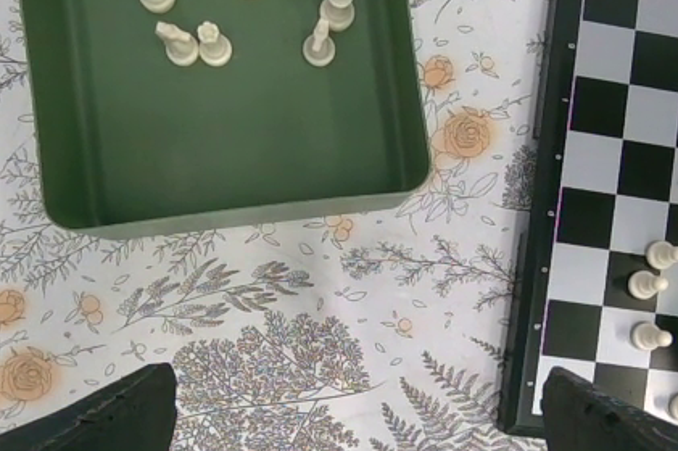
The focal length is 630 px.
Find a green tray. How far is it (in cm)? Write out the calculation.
Pixel: (87, 147)
Opposite edges: (29, 76), (412, 32)
Apparent span = √((412 − 29)² + (76 − 32)²) = 386 px
True span ≈ 19.0 cm
Distance from the camera = focal length × true span ÷ apparent span = 630 × 19.0 ÷ 386 = 31.0 cm
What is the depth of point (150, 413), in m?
0.131
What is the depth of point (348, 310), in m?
0.357
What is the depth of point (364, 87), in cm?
35.7
